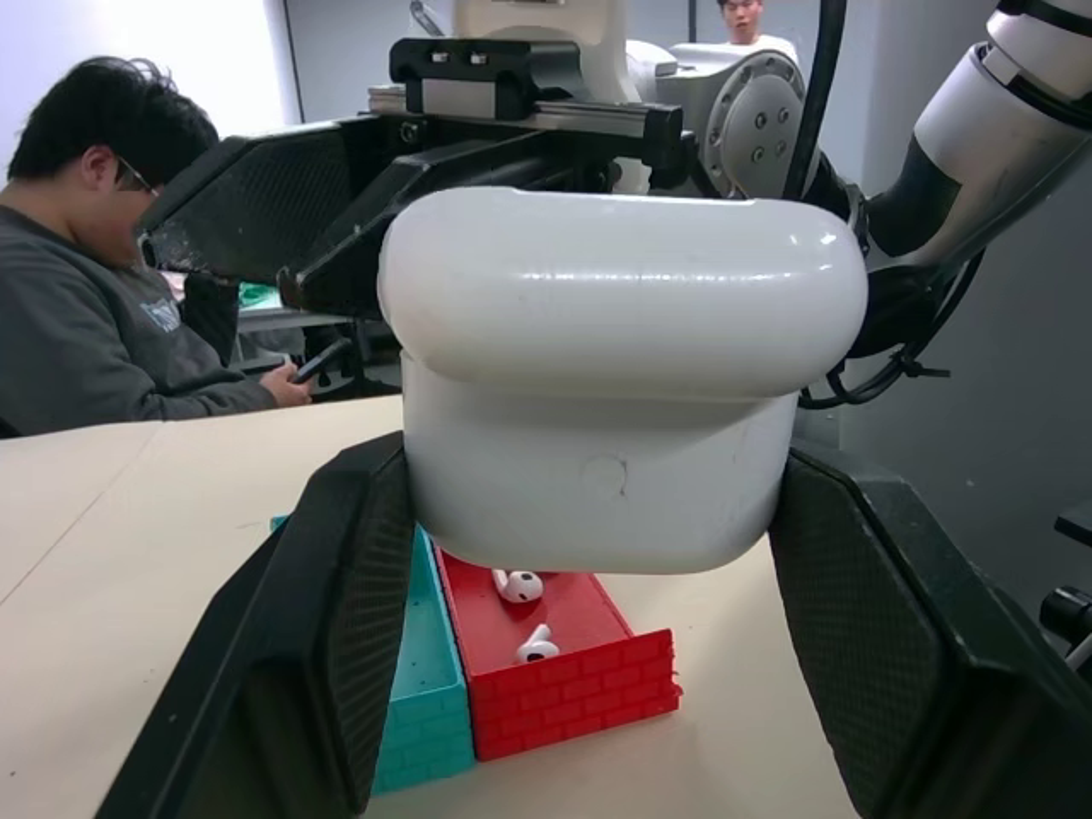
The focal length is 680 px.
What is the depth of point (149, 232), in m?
0.118
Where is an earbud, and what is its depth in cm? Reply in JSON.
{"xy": [521, 587], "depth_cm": 29.9}
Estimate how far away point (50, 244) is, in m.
0.817
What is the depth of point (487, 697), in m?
0.219
